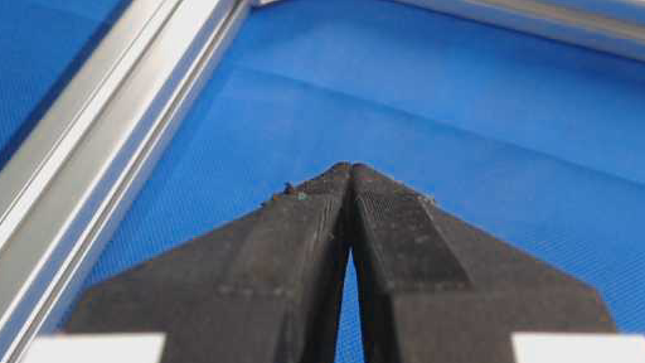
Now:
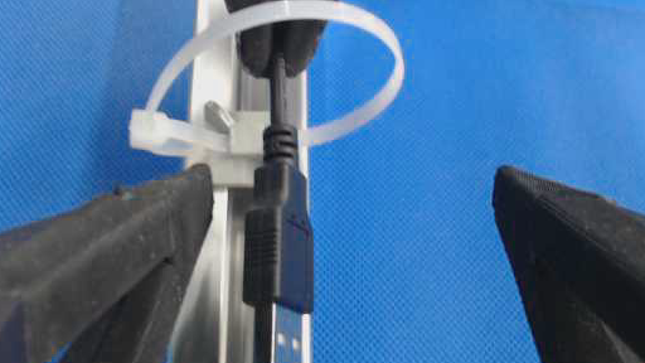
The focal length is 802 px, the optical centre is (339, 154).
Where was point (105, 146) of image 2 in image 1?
out of view
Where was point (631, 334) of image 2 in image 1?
on the gripper
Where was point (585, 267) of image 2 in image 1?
on the gripper
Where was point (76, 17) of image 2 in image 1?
out of view
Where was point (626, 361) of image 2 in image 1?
on the gripper
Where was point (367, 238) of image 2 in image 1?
out of view
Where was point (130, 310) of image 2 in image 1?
on the gripper
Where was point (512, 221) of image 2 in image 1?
on the gripper
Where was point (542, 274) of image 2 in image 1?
on the gripper
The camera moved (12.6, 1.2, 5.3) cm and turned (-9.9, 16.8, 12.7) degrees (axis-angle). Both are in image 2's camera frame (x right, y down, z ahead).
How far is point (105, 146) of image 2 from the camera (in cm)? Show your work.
Same point in image 1: out of view, so can't triangulate
Estimated depth ~ 21.1 cm
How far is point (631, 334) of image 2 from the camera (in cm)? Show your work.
Same point in image 1: it moves with the camera, so can't triangulate
Estimated depth ~ 9.3 cm
